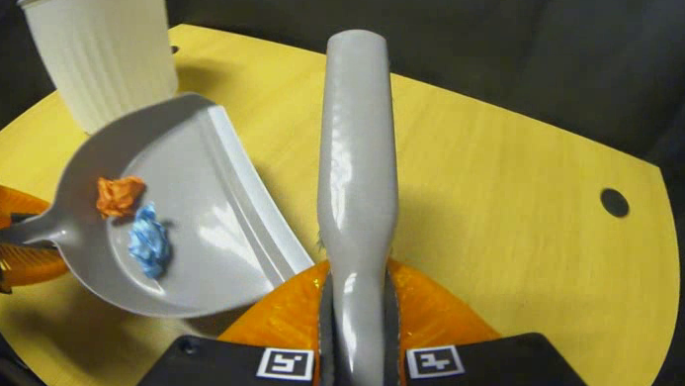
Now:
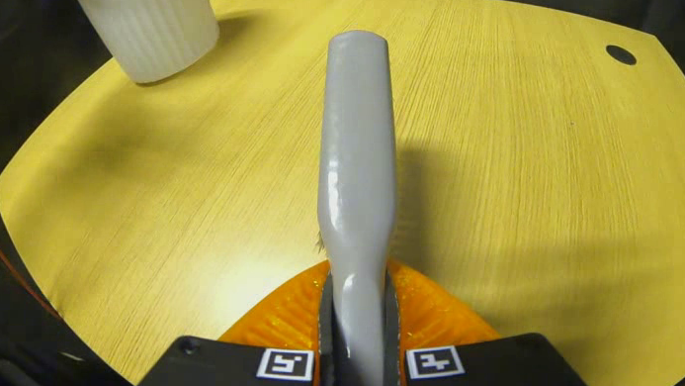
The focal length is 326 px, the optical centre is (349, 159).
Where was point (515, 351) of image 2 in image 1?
on the gripper
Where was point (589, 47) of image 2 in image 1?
[585, 183]
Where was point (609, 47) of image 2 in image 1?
[603, 187]
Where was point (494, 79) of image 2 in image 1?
[464, 233]
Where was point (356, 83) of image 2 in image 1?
moved
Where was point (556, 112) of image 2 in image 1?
[516, 283]
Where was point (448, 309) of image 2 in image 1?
on the gripper
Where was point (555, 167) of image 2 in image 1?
hidden
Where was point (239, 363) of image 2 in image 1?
on the gripper
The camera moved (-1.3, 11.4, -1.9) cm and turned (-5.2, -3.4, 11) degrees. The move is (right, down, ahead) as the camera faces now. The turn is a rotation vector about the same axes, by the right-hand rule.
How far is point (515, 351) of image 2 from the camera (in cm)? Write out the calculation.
In image 1: it moves with the camera, so can't triangulate
Estimated depth ≈ 6.3 cm
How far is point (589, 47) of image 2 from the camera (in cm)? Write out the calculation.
In image 1: (585, 183)
Lens distortion: too large to triangulate
Estimated depth ≈ 31.7 cm
